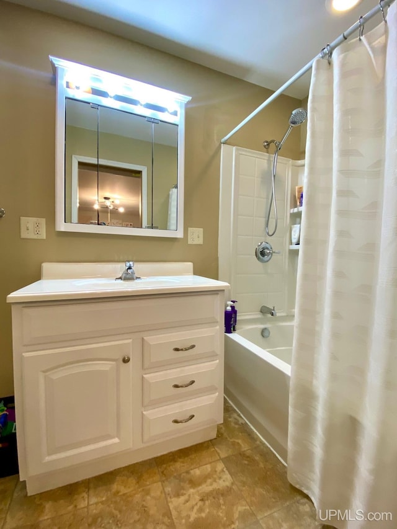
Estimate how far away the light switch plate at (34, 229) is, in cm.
121.5
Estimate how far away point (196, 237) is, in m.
1.591
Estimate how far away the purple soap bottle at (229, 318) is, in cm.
155.4
